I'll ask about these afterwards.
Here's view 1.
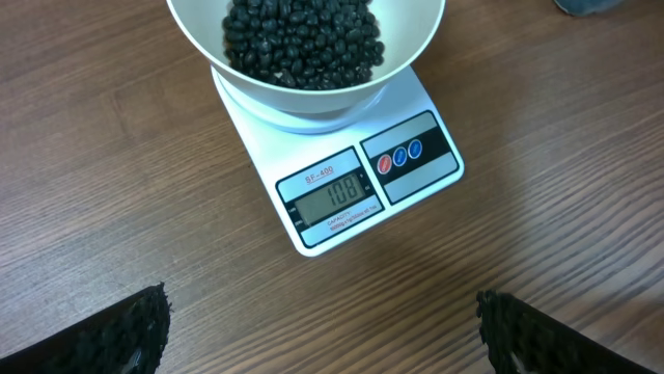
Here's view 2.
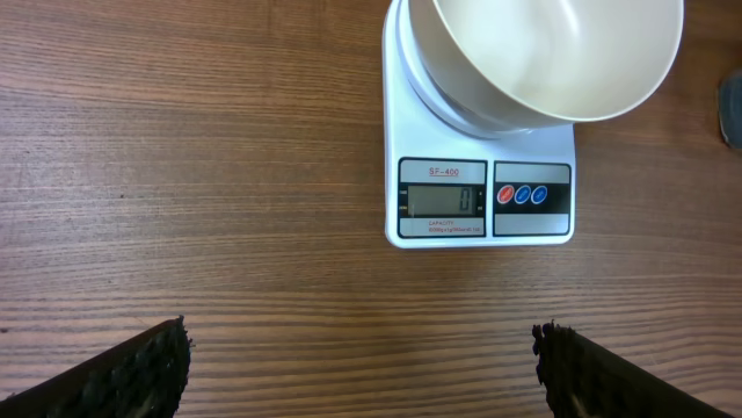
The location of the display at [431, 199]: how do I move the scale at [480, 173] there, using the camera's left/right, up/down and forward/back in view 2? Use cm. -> left: 3.7 cm, then down: 1.9 cm, then back: 0.9 cm
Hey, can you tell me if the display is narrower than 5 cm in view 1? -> yep
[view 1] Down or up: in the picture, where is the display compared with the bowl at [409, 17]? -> down
